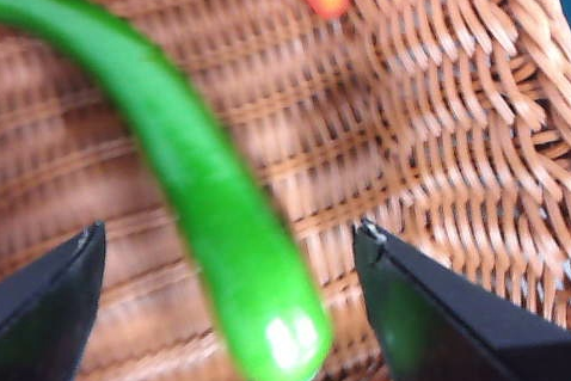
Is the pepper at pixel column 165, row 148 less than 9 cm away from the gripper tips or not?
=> Yes
